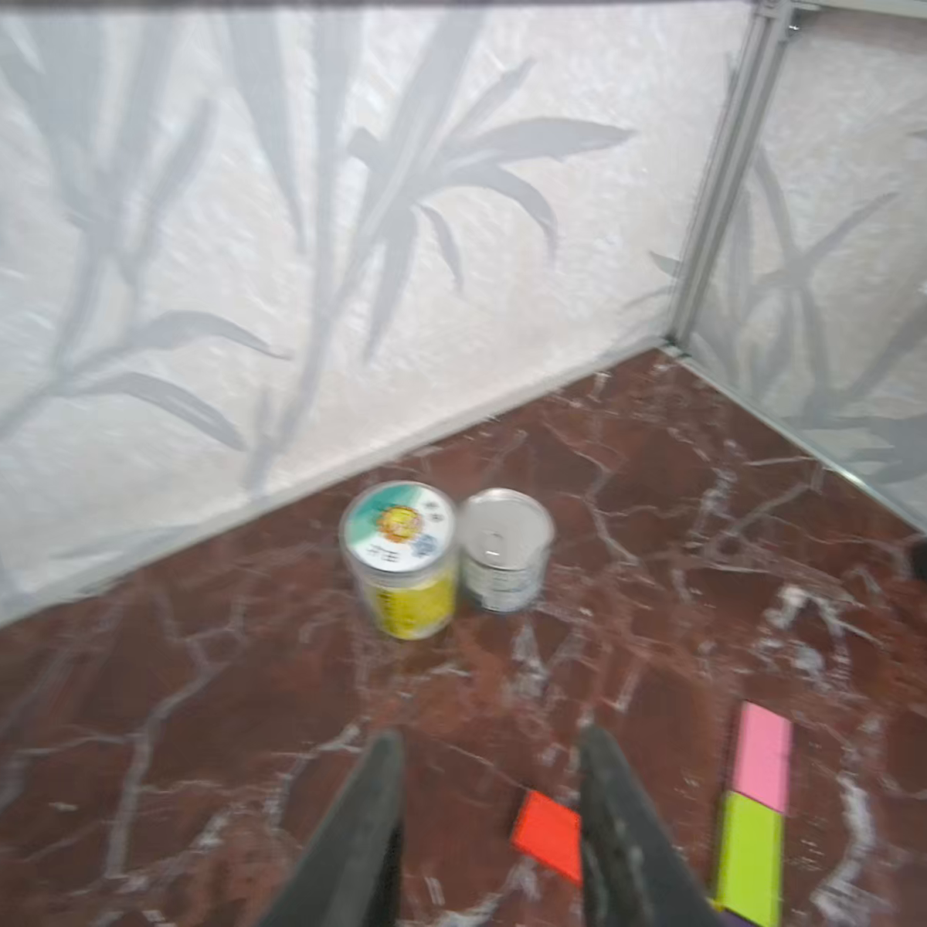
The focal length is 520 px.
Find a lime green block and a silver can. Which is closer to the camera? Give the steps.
Lime green block: pixel (748, 893), depth ≈ 30.4 cm
Silver can: pixel (506, 529), depth ≈ 41.4 cm
Compare the depths: 30.4 < 41.4
Closer: lime green block
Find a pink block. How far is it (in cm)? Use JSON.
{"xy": [764, 738], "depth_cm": 36.3}
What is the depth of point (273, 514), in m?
0.487
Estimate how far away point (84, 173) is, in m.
0.320
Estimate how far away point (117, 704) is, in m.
0.368
